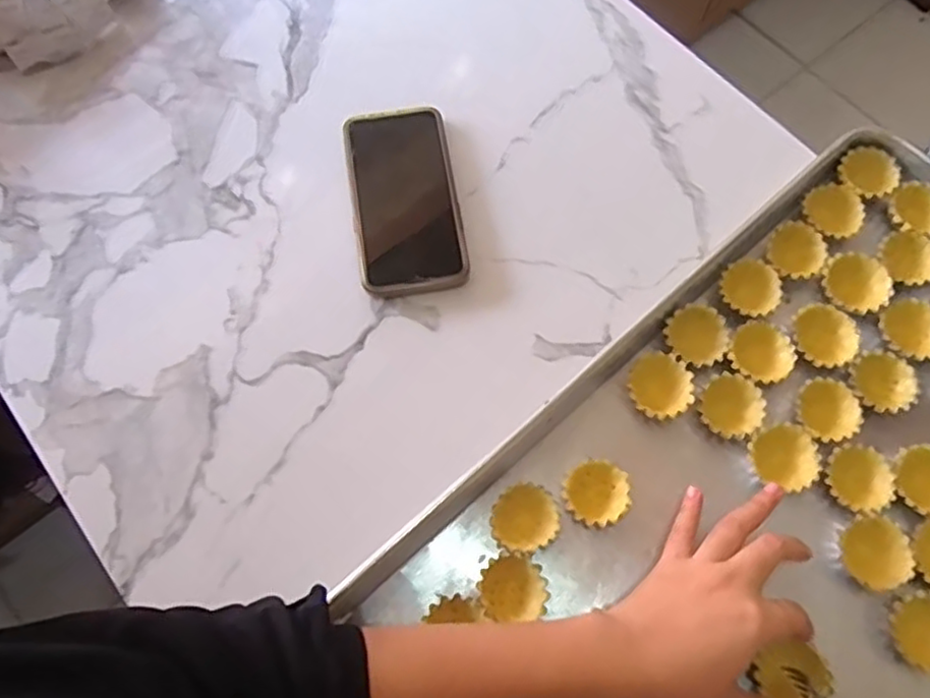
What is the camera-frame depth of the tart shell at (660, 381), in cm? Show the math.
Edges: (659, 351), (659, 420)
Actual size across the view ≈ 4.9 cm
Size in pixels = 420 − 351 = 69 px
Focal length ≈ 670 px
Depth = focal length × actual size ÷ size in pixels = 670 × 4.9 ÷ 69 = 47.6 cm
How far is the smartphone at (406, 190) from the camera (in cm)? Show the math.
Edges: (391, 111), (417, 294)
Actual size across the view ≈ 14.6 cm
Size in pixels = √((417 − 391)² + (294 − 111)²) = 185 px
Depth = focal length × actual size ÷ size in pixels = 670 × 14.6 ÷ 185 = 52.9 cm
